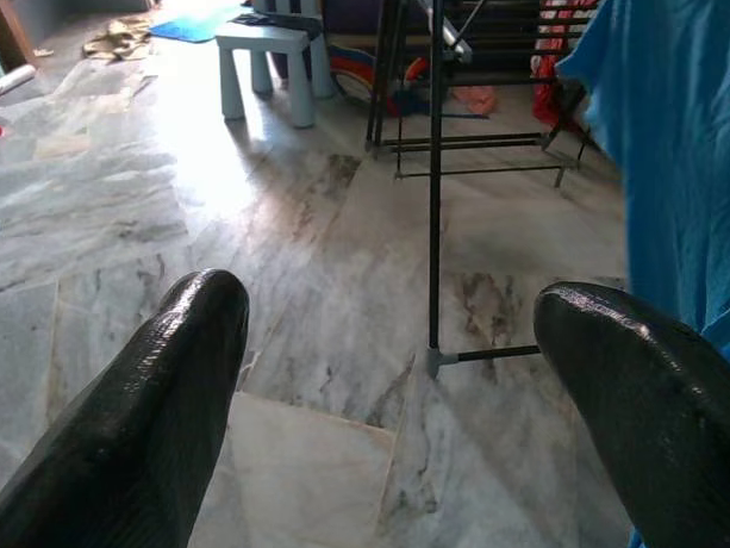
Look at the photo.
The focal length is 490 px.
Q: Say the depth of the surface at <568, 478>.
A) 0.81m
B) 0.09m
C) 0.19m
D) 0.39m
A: A
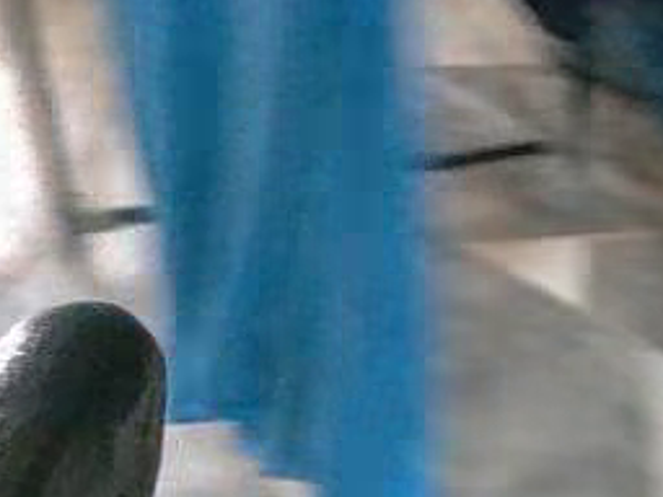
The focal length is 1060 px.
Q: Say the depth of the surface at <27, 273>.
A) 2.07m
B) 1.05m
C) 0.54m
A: B
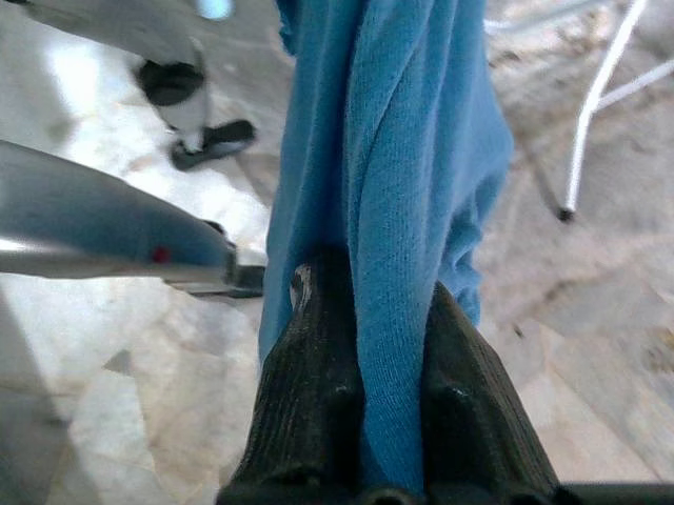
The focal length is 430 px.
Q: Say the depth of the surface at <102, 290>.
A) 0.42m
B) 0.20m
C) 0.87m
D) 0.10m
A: C
